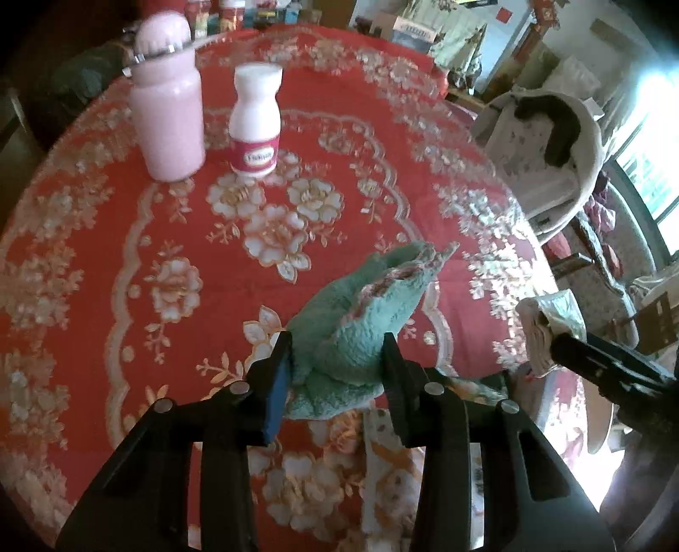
Of the surface at column 480, row 276 and the green cloth located at column 365, row 323, which is a longer way from the camera?
surface at column 480, row 276

Of the surface at column 201, row 249 and the surface at column 465, row 91, which is a longer way from the camera?
surface at column 465, row 91

Of the surface at column 332, row 464 and the surface at column 140, row 161, which is a longer way from the camera?
surface at column 140, row 161

Of the surface at column 383, row 347 and the surface at column 244, row 114, which is a longer way from the camera?
surface at column 244, row 114

